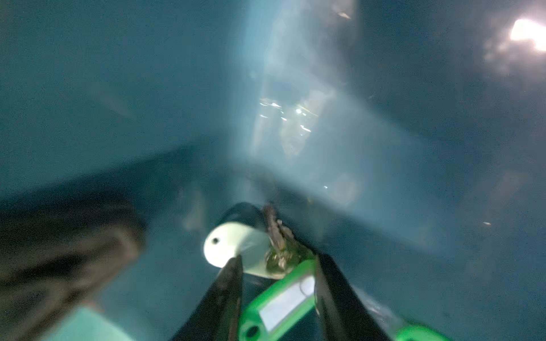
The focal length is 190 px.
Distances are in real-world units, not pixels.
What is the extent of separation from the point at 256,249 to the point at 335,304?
4.1 cm

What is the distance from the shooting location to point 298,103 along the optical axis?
0.080 m

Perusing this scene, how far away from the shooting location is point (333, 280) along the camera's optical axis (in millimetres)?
76

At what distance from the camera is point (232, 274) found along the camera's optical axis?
8.1 centimetres

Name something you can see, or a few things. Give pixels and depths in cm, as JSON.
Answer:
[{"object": "white tag", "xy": [233, 248], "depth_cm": 9.6}, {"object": "green-tagged key", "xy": [280, 301], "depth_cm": 8.8}]

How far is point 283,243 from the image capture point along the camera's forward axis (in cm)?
9.8

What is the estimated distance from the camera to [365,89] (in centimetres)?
7.3

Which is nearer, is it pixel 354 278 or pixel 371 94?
pixel 371 94

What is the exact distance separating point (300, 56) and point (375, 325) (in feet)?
0.285

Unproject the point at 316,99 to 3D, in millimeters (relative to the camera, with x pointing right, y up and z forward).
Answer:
(18, 25, 78)

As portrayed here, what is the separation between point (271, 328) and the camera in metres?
0.087

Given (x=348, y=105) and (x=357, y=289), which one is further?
(x=357, y=289)

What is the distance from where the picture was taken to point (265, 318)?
8.6 cm

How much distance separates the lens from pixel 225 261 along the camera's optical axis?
9.7cm

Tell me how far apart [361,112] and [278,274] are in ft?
0.265

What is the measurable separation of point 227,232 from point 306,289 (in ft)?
0.149

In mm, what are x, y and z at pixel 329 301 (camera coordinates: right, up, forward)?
(22, -50, 74)
